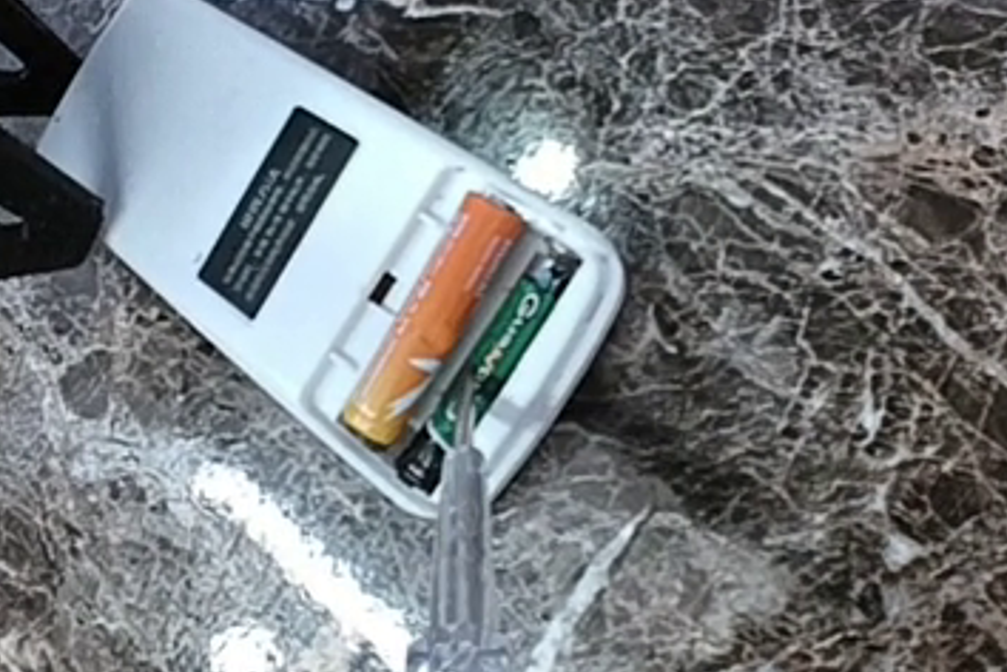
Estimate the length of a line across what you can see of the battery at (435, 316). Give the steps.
Physical size ≈ 4.3 cm
Endpoints: (363, 440), (500, 207)
Apparent size = sqrt((500 - 363)^2 + (440 - 207)^2) = 270 px
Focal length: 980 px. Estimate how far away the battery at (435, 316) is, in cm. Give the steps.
Distance = focal length * physical size / apparent size = 980 * 4.3 / 270 = 15.6 cm
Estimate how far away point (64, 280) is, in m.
0.217
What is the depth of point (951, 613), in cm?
12.6
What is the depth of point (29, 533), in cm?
20.5
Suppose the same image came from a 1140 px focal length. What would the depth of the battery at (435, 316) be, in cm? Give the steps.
Distance = focal length * physical size / apparent size = 1140 * 4.3 / 270 = 18.2 cm
